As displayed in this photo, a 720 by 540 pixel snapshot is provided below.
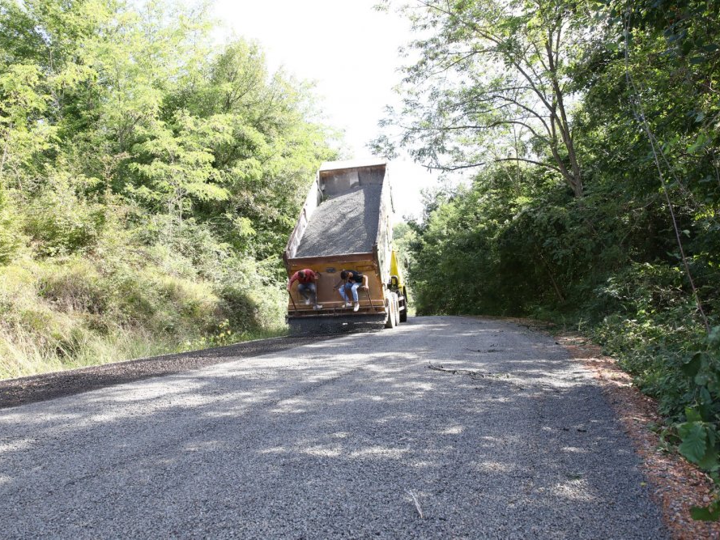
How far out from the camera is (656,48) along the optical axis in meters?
5.70

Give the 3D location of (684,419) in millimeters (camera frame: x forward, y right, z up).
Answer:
(3552, 2331, -1077)

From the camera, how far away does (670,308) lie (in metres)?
6.59

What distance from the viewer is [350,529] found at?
2.11 metres

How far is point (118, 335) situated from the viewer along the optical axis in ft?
29.7

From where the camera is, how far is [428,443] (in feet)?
10.4

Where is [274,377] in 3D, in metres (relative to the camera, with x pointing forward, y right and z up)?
(5.48, -0.97, -1.22)

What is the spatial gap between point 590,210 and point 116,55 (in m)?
13.8

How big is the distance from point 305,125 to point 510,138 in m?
8.50

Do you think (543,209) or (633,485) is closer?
(633,485)

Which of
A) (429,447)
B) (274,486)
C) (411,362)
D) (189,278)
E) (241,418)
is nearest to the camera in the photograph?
(274,486)

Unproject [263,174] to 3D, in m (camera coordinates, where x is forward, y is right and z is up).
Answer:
(18.23, -3.63, 3.59)

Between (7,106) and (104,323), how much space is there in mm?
7493

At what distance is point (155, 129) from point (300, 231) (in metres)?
6.11

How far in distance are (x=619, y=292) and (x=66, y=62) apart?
1579 centimetres

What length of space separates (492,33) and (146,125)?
10.7 meters

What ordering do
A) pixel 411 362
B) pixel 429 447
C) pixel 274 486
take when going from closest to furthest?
pixel 274 486
pixel 429 447
pixel 411 362

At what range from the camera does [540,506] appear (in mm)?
2333

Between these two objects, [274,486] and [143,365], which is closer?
[274,486]

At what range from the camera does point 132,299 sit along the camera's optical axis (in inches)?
398

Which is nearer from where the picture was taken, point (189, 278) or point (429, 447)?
point (429, 447)

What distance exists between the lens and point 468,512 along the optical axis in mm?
2260

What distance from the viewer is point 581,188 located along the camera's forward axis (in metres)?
13.7
